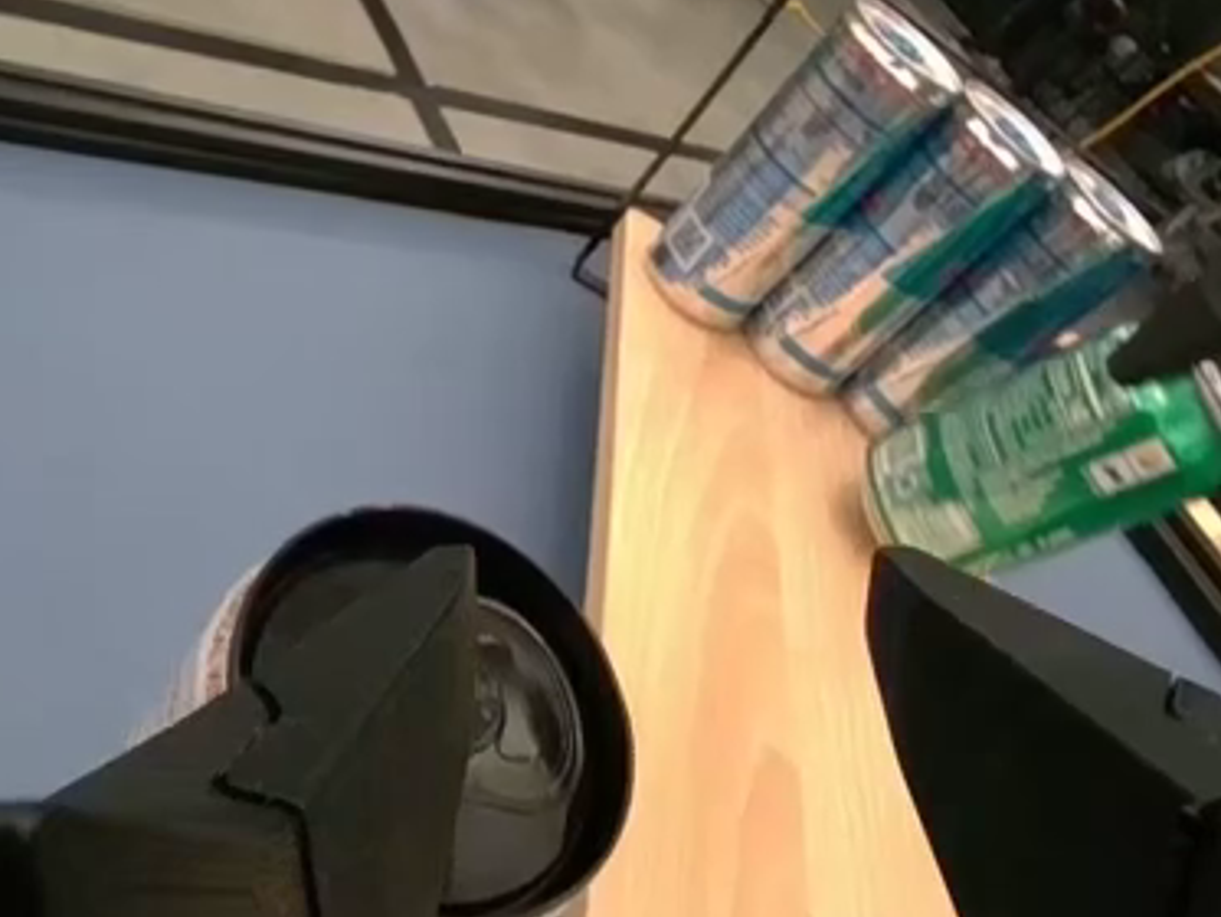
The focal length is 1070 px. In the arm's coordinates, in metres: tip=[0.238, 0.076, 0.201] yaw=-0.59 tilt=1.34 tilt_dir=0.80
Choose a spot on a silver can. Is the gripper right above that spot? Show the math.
Silver can: pixel (531, 741)
Going straight down, the gripper lands at: (491, 750)
Error right in the image ~ 0.005 m
Error up in the image ~ 0.003 m
Image right, in the arm's axes = (cos(yaw), sin(yaw)) = (cos(-0.59), sin(-0.59)) = (0.831, -0.556)
Image up, in the arm's axes = (-sin(yaw), cos(yaw)) = (0.556, 0.831)
Move = error right * image right + error up * image up = 0.005 * (0.831, -0.556) + 0.003 * (0.556, 0.831) = (0.006, 0.000) m
New position = tip + move = (0.238, 0.076) + (0.006, 0.000) = (0.244, 0.076) m
Length of the move = sqrt(0.006**2 + 0.000**2) = 0.006 m
Lined up (within 0.02 m)? 0.006 < 0.02, so yes
